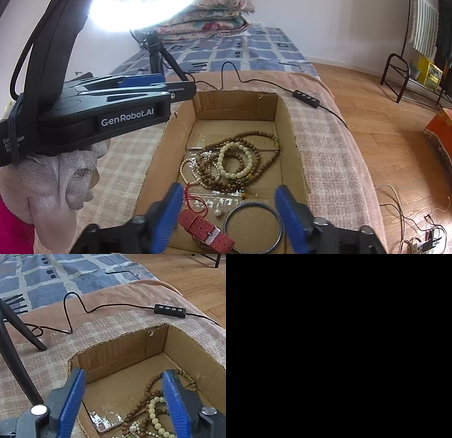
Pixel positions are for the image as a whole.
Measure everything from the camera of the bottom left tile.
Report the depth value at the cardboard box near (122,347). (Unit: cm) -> 27.4 cm
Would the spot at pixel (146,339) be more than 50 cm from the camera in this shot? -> no
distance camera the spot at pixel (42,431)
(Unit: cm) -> 7.3 cm
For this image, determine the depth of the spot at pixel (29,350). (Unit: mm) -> 340 mm
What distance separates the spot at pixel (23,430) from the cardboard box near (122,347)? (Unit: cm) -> 21.5 cm
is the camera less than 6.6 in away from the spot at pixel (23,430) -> yes
